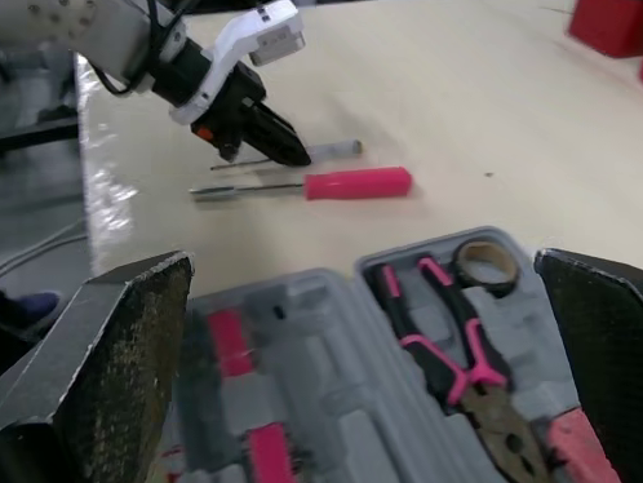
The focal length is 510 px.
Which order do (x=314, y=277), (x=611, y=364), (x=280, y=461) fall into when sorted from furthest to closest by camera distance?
(x=314, y=277) > (x=280, y=461) > (x=611, y=364)

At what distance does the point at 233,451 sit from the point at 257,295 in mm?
93

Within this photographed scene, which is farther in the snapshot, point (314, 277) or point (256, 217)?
point (256, 217)

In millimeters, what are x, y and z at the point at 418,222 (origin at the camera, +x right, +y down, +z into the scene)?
(73, -14, 379)

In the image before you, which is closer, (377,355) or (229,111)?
(377,355)

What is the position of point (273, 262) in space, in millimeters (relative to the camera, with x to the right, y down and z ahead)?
(-33, 14, 343)

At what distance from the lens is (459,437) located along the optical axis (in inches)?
9.71

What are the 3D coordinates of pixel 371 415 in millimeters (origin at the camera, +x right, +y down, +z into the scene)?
(25, 88, 255)

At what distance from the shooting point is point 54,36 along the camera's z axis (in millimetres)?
301

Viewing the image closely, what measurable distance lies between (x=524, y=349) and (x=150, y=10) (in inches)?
12.09

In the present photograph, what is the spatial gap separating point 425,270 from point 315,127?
0.206 m

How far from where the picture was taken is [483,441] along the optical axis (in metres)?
0.247

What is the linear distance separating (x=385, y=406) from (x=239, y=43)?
252 mm

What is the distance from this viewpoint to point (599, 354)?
0.080m

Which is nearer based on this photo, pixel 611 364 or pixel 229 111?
pixel 611 364

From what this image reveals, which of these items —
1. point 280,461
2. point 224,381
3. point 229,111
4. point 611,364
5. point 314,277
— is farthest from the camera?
point 229,111

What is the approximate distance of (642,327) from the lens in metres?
0.069

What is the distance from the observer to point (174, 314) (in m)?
0.090

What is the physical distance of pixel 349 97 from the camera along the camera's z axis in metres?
0.511

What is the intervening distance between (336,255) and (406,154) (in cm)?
14.1

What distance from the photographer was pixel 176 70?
340mm

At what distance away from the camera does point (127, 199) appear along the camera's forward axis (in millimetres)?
391

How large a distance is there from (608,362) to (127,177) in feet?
1.303
